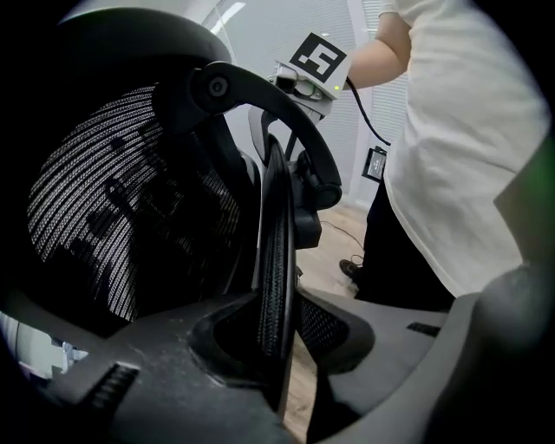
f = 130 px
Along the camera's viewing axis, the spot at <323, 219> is 59 inches out.
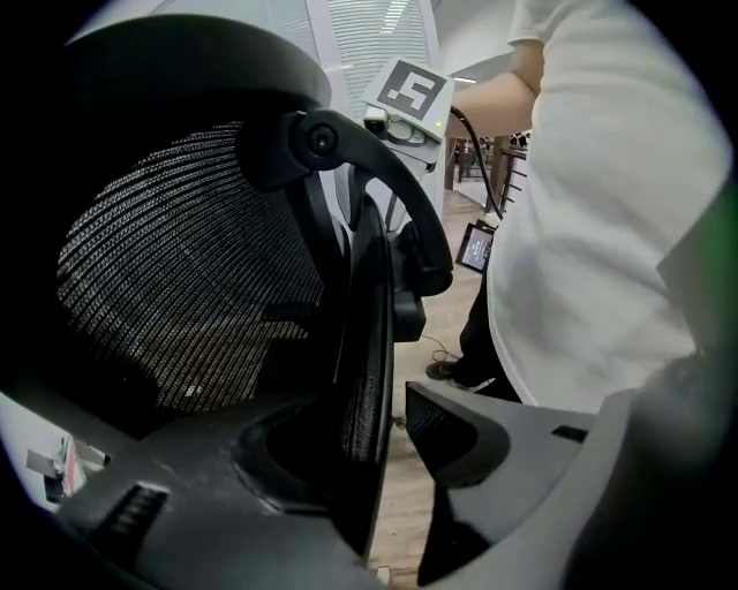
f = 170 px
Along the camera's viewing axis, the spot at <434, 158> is 7 inches out.
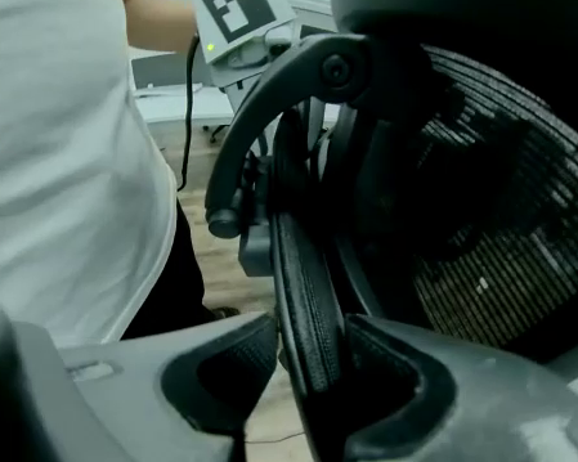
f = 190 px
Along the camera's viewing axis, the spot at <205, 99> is 42 inches out.
